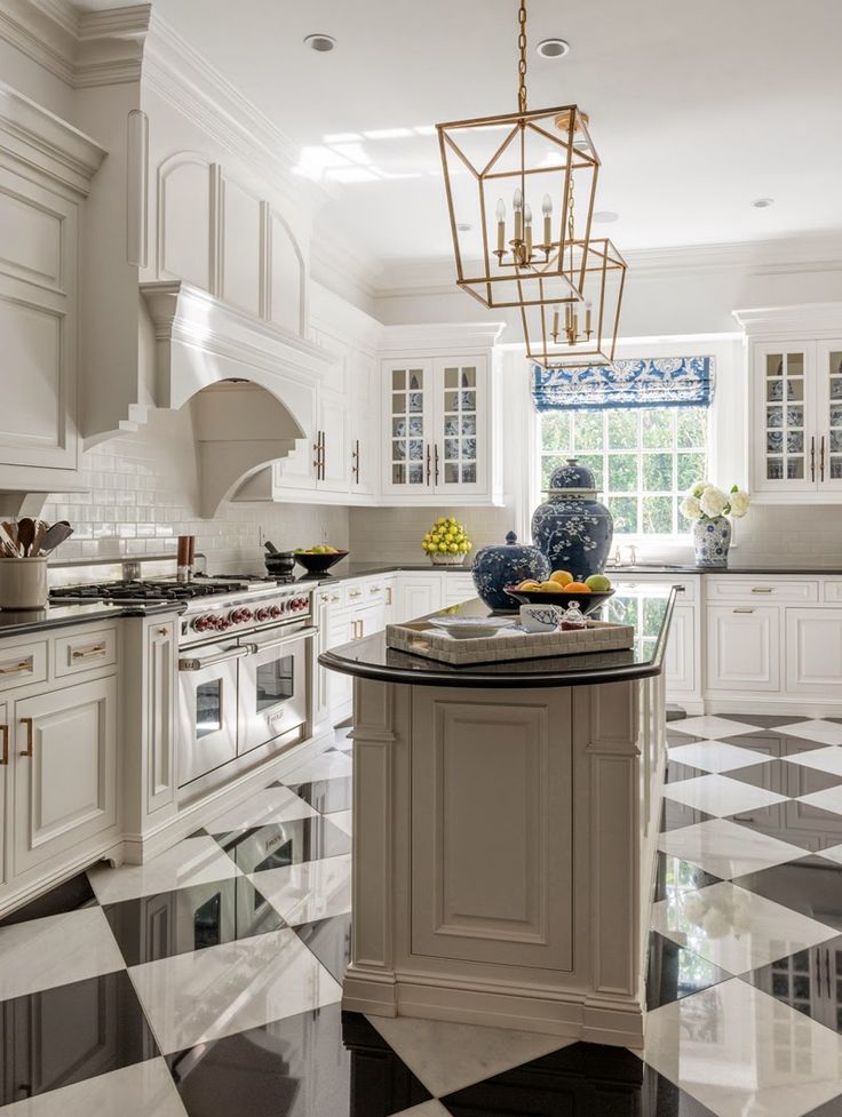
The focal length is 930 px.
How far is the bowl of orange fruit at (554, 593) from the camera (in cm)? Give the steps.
Opposite edges: (509, 586), (610, 596)
True span ≈ 29.9 cm
Apparent span = √((610 − 509)² + (596 − 586)²) = 101 px
Depth = focal length × true span ÷ apparent span = 930 × 29.9 ÷ 101 = 275.3 cm
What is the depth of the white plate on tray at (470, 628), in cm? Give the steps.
Opposite edges: (429, 624), (503, 626)
True span ≈ 18.7 cm
Apparent span = √((503 − 429)² + (626 − 624)²) = 74 px
Depth = focal length × true span ÷ apparent span = 930 × 18.7 ÷ 74 = 235.0 cm
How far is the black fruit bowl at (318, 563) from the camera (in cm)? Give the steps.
Opposite edges: (294, 557), (347, 556)
True span ≈ 30.2 cm
Apparent span = √((347 − 294)² + (557 − 556)²) = 53 px
Depth = focal length × true span ÷ apparent span = 930 × 30.2 ÷ 53 = 529.9 cm
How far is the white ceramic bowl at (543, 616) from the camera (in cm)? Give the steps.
Opposite edges: (519, 618), (561, 618)
True span ≈ 10.4 cm
Apparent span = 561 − 519 = 42 px
Depth = focal length × true span ÷ apparent span = 930 × 10.4 ÷ 42 = 230.3 cm
